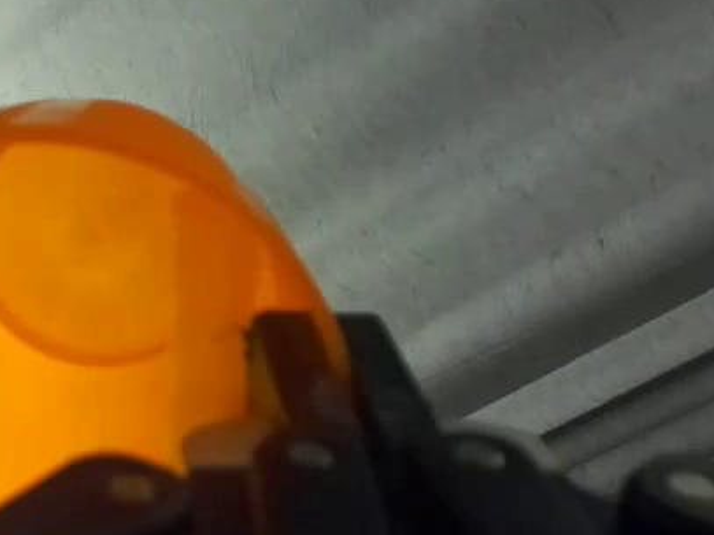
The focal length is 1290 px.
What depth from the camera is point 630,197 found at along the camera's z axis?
130.7 cm

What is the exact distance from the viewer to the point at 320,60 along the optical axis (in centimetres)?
150.3

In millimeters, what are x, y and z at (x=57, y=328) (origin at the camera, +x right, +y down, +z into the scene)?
(-48, 10, 202)

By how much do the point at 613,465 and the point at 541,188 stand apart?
0.917ft

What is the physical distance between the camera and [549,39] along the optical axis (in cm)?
138.7

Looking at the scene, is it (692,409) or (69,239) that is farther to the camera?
(692,409)

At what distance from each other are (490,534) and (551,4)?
1326 millimetres

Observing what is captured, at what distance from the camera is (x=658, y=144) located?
1.308 m

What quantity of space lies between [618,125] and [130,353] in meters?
1.171

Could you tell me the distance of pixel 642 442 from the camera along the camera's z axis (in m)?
1.247

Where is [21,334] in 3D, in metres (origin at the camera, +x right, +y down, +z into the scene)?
(-0.053, 0.011, 0.200)

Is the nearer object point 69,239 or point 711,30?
point 69,239

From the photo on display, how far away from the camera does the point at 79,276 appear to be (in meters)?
0.201

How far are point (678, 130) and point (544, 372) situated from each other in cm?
26.0

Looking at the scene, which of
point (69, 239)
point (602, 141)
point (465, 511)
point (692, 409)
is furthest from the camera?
point (602, 141)

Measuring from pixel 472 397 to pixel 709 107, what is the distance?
0.350 metres

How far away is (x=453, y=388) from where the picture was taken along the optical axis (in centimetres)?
134.1

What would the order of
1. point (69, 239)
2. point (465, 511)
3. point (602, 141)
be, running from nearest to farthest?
point (465, 511) → point (69, 239) → point (602, 141)

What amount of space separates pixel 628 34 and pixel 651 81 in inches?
2.25

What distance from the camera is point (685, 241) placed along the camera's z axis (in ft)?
4.183

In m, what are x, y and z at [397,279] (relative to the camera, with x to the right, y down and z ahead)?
(0.039, 0.012, 1.394)

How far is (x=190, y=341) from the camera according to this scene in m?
0.202
